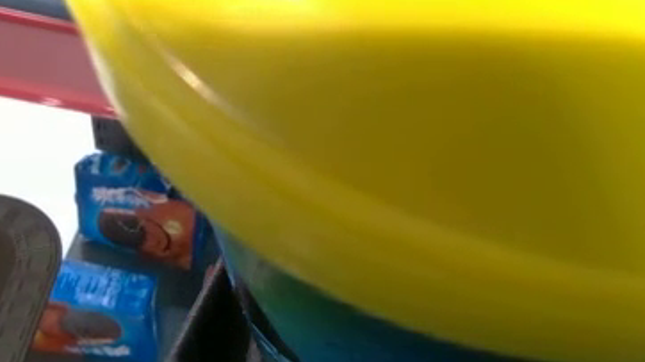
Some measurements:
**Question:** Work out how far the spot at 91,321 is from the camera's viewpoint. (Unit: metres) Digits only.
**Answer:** 0.499

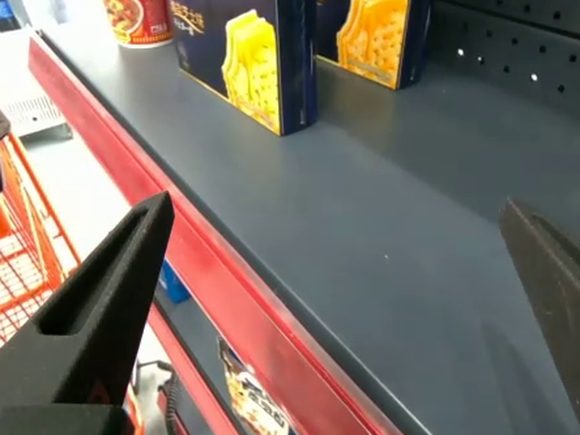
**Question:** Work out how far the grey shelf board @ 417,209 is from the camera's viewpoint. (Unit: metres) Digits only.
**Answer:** 0.242

